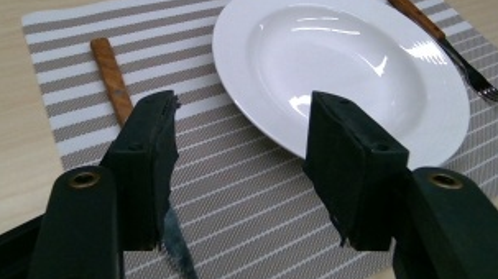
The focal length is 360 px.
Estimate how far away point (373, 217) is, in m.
0.08
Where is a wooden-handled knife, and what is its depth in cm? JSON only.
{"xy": [112, 79], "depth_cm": 27.6}
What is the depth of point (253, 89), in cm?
26.6
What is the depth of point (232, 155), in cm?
26.2
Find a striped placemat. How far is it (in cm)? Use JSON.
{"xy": [252, 194], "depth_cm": 24.6}
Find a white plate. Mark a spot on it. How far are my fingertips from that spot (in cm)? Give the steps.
Where the fingertips would meet: at (244, 127), depth ≈ 11.4 cm
White plate: at (337, 61), depth ≈ 32.5 cm
Forward = object depth - fingertip depth = 32.5 - 11.4 = 21.1 cm
Right of the fingertips ≈ 10.3 cm
Down from the fingertips ≈ -4.6 cm
Straight-line distance = √(forward² + right² + down²) = √(21.1² + 10.3² + (-4.6)²) = 23.9 cm
